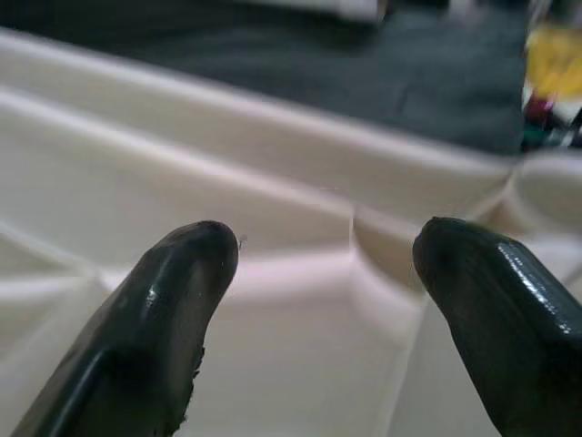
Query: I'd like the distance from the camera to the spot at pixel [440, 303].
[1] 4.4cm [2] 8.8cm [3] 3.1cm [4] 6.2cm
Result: [2]
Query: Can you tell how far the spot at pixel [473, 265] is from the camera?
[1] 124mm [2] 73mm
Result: [2]
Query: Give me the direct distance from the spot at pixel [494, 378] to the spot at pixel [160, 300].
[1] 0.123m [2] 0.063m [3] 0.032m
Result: [2]
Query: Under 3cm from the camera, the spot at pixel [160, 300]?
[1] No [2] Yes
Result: [1]
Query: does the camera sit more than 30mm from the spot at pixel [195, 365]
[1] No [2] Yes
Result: [2]
